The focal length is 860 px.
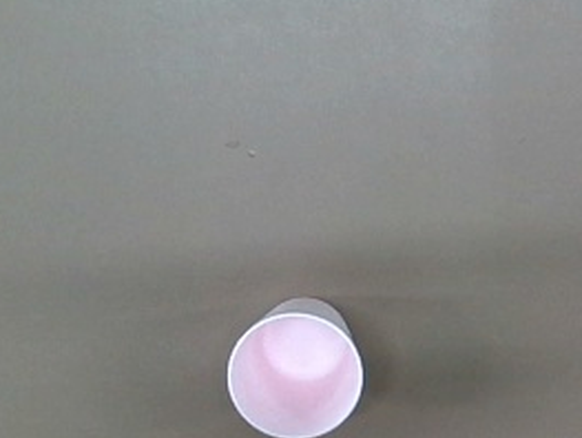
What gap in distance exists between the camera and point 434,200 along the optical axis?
54.9 cm

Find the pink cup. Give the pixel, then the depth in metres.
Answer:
(295, 374), 0.566 metres

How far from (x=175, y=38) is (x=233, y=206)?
4.27 inches

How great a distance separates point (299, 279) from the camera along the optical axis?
1.851 ft

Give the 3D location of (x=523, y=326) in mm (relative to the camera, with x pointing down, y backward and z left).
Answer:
(72, -555, -155)

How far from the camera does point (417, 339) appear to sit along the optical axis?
1.848 feet

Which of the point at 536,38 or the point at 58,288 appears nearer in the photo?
the point at 536,38

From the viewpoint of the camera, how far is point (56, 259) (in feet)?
1.886

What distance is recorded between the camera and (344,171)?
551mm

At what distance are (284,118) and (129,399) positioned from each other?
213 millimetres

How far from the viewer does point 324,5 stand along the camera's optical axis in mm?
538

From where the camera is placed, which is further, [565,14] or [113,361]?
[113,361]

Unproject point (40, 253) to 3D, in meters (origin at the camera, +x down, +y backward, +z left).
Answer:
(0.023, -0.575, 0.157)

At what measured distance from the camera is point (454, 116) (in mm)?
541

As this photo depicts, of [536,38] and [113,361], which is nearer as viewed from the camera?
[536,38]

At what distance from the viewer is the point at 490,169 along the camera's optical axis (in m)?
0.543

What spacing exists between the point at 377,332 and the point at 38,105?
0.840 ft

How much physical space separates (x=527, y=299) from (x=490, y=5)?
0.624 ft
